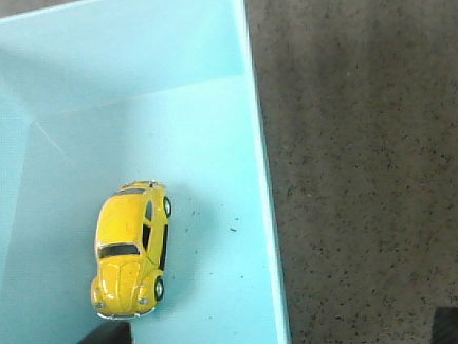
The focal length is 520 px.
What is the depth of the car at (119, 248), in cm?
36.6
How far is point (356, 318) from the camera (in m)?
0.354
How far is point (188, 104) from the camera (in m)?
0.473
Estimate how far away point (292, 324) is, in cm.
35.8
